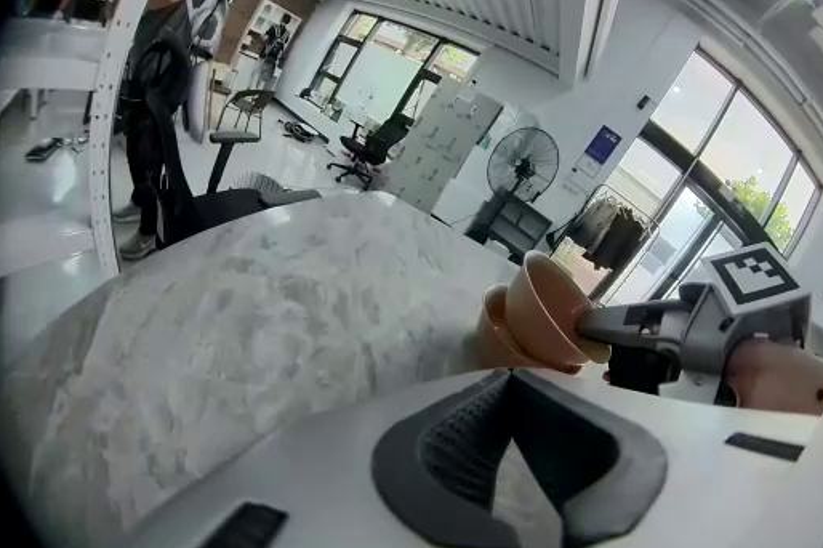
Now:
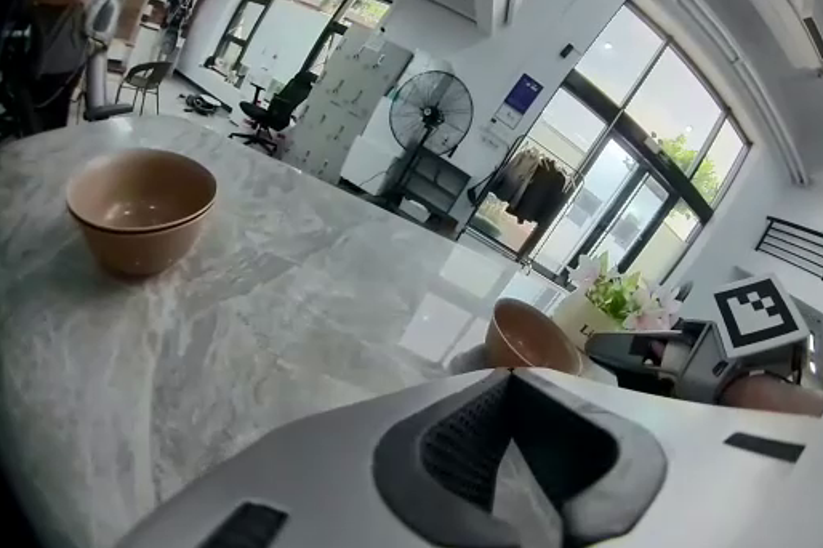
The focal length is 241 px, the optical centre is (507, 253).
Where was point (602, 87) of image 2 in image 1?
[678, 136]
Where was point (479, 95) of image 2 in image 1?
[563, 147]
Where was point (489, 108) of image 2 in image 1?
[570, 158]
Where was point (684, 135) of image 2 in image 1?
[755, 177]
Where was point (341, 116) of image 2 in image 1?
[436, 159]
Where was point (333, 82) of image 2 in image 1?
[429, 128]
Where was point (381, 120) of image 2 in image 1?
[476, 169]
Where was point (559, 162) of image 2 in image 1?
[636, 211]
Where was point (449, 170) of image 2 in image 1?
[531, 215]
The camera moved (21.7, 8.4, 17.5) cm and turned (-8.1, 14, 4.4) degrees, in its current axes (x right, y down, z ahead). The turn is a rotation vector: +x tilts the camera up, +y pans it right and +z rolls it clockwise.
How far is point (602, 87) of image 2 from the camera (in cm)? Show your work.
In image 1: (678, 136)
Lens distortion: too large to triangulate
Depth by eye ~ 295.8 cm
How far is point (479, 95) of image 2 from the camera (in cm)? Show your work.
In image 1: (563, 147)
Lens distortion: too large to triangulate
Depth by eye ~ 265.6 cm
